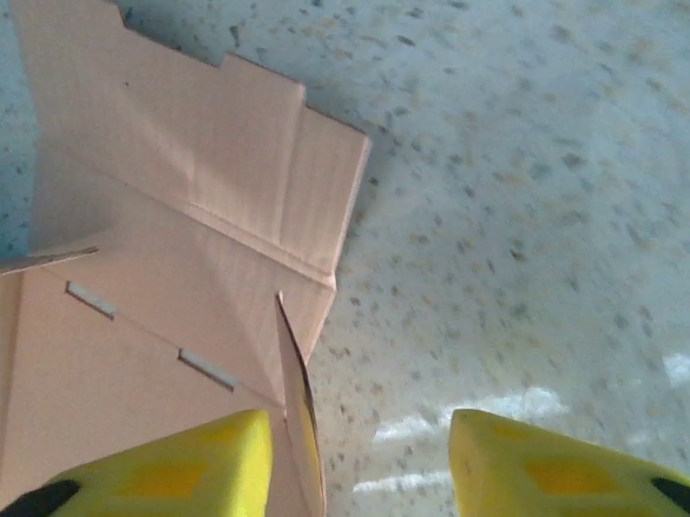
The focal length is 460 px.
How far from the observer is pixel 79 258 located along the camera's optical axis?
144 millimetres

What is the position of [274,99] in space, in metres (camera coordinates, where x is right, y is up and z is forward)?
(-0.017, 0.038, 0.111)

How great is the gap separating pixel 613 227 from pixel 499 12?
0.163 ft

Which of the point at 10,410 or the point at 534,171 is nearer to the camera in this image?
the point at 534,171

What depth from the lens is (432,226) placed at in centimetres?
10.6

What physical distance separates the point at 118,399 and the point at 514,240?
135mm

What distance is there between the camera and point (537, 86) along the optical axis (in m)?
0.09

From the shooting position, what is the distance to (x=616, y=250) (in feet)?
0.31

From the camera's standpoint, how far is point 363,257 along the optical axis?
4.47 inches

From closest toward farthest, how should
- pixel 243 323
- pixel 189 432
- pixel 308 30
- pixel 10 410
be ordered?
pixel 189 432 → pixel 308 30 → pixel 243 323 → pixel 10 410

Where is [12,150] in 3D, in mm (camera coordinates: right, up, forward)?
(-103, 34, 143)

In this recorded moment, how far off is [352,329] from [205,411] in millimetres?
58

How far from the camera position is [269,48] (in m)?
0.11

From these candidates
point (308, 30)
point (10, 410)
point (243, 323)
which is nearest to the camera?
point (308, 30)

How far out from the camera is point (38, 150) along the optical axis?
14.0cm

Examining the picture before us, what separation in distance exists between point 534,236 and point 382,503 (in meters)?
0.09

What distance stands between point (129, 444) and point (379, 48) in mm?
148

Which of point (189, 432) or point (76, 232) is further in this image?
point (76, 232)

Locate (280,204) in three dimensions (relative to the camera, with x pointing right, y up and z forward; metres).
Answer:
(-0.016, 0.014, 0.117)

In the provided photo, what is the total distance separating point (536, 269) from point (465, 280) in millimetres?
16

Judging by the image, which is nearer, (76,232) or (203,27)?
(203,27)

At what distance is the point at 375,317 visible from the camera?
0.381 feet

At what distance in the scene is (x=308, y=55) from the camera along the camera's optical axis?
106 millimetres
